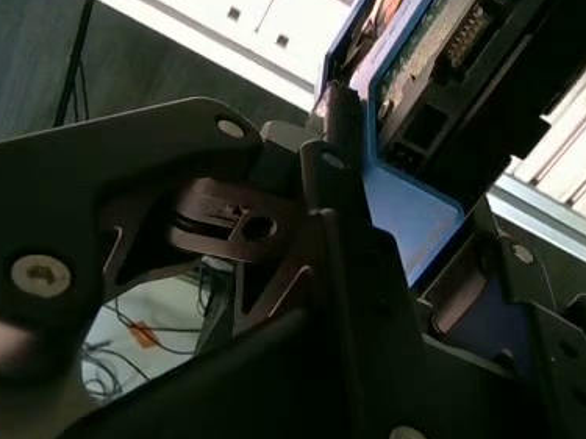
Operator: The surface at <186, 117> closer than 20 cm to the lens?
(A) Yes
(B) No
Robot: A
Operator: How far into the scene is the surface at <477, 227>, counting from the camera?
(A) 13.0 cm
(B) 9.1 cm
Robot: A
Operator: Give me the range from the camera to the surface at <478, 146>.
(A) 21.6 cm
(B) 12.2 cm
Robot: B
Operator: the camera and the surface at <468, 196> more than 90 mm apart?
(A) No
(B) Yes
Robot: B
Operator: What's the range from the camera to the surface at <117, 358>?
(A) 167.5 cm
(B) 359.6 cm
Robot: A
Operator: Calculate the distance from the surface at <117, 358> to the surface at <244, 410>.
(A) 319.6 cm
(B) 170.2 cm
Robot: B
